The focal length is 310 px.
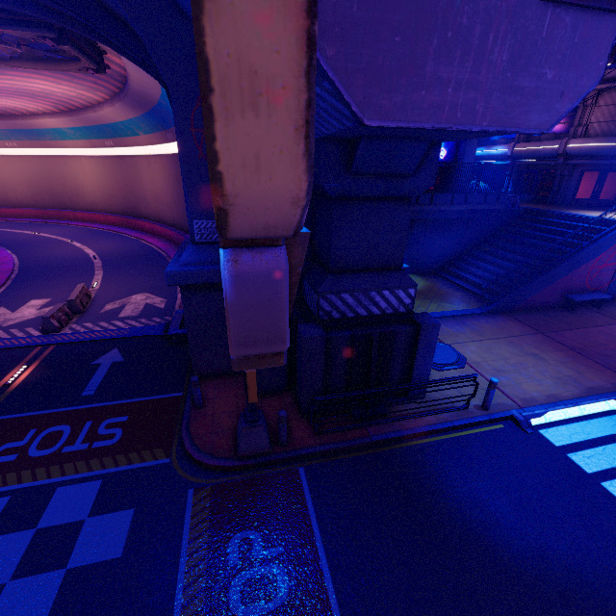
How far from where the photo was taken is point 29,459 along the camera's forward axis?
774 centimetres

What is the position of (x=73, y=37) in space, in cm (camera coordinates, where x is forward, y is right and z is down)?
(1177, -896, -1036)

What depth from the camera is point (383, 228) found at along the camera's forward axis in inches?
318

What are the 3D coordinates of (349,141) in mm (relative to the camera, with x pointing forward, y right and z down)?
(6805, 925, -3689)

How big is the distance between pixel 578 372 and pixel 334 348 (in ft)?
31.8

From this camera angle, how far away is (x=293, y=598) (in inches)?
210

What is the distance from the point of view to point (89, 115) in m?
28.3

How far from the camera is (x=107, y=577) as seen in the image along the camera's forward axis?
555cm

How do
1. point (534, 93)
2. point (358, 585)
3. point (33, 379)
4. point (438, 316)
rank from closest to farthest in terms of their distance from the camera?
point (534, 93)
point (358, 585)
point (33, 379)
point (438, 316)

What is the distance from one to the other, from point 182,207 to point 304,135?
96.4 ft

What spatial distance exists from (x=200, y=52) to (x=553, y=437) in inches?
454

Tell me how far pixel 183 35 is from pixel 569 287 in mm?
19864

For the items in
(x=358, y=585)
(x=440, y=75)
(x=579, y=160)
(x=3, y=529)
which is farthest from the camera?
(x=579, y=160)

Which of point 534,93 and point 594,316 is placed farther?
point 594,316

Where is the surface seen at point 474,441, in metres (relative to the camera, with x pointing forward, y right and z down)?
(8.51, 4.61, 3.68)

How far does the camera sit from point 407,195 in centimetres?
781

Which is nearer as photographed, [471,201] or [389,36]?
[389,36]

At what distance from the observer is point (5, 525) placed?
6.33 meters

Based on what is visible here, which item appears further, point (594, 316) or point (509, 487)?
point (594, 316)

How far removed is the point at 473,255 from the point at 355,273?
53.4 feet

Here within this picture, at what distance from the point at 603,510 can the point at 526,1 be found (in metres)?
9.69

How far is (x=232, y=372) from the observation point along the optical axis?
1073 cm

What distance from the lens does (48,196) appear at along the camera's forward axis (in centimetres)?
4003
